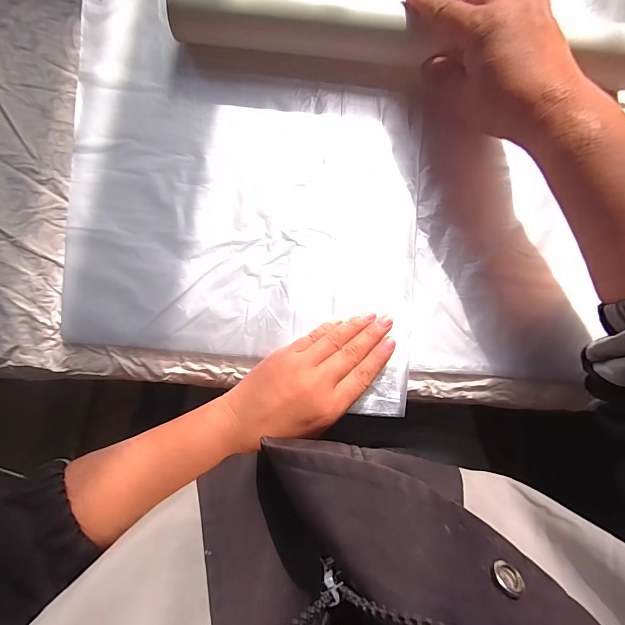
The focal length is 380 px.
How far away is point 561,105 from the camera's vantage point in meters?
0.246

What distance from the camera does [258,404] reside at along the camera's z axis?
0.873 ft

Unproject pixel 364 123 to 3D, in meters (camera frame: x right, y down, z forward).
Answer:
(0.041, -0.154, 0.327)

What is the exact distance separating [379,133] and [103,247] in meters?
0.245

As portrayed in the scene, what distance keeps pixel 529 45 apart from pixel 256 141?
0.194 meters

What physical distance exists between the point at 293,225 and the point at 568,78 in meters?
0.197

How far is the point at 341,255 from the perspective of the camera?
31.6cm

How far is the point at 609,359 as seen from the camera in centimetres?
24.0

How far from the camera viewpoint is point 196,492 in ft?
0.676

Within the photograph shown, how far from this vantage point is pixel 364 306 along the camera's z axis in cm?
31.3

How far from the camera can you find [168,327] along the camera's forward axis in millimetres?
304

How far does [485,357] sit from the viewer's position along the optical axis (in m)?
0.313

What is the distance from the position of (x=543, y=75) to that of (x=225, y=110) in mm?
227

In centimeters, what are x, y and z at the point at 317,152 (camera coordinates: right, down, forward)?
(0.3, -13.0, 32.2)

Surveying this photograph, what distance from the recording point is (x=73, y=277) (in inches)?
12.04

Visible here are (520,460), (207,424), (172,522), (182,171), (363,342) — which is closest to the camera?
(172,522)

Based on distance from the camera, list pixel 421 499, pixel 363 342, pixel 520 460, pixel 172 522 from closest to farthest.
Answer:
pixel 421 499 → pixel 172 522 → pixel 363 342 → pixel 520 460

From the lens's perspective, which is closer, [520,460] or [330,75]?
[330,75]

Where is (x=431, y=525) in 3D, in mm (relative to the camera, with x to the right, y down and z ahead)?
(42, 76, 133)

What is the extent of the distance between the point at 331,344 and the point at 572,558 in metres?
0.180

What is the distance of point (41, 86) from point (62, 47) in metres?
0.038

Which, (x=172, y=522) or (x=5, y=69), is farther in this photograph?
(x=5, y=69)

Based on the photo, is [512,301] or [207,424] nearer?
[207,424]
